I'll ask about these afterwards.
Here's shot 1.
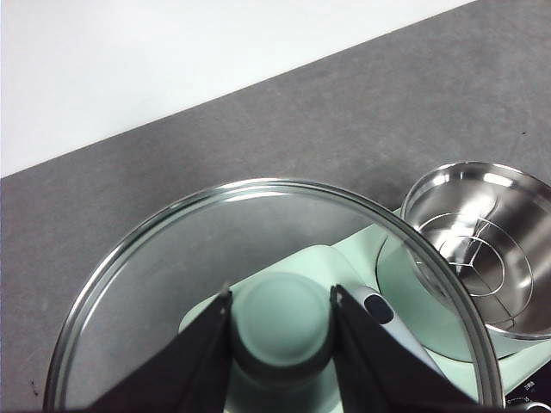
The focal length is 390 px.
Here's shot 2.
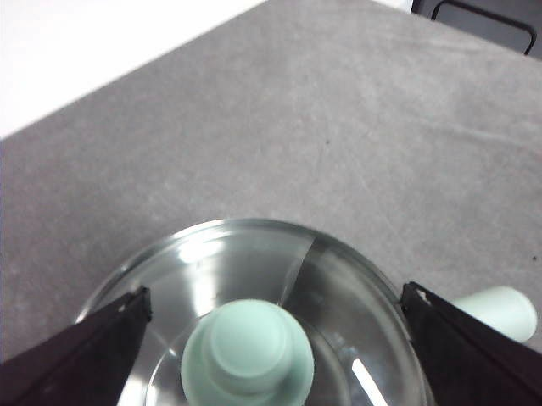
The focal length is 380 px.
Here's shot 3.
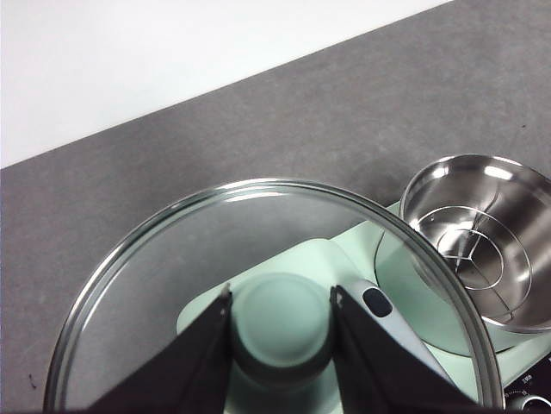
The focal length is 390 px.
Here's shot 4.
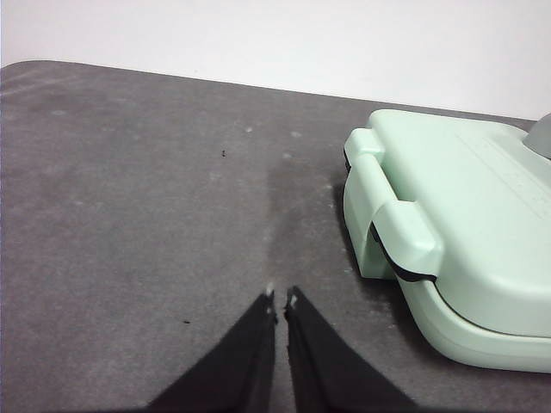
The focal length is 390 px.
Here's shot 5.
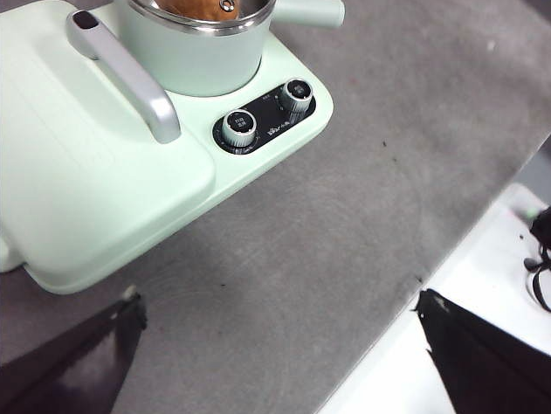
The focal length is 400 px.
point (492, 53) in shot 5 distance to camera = 66.9 cm
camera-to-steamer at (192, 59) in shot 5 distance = 37.0 cm
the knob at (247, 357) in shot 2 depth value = 13.1 cm
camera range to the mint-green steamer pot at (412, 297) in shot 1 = 32.7 cm
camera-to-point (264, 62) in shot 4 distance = 67.6 cm
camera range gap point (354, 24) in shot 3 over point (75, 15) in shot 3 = 22.8 cm
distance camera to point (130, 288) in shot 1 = 16.4 cm
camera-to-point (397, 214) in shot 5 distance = 47.7 cm
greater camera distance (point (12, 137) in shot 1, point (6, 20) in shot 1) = point (12, 137) in shot 1
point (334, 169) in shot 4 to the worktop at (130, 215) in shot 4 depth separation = 12.1 cm
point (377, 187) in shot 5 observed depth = 48.9 cm
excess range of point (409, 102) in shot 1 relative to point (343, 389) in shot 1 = 49.3 cm
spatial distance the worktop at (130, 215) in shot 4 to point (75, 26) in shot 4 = 46.5 cm
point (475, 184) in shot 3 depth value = 36.9 cm
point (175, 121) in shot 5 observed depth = 33.4 cm
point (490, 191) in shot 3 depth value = 37.1 cm
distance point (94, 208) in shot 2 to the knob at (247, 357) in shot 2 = 30.9 cm
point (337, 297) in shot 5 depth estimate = 41.2 cm
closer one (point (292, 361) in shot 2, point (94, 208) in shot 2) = point (292, 361) in shot 2
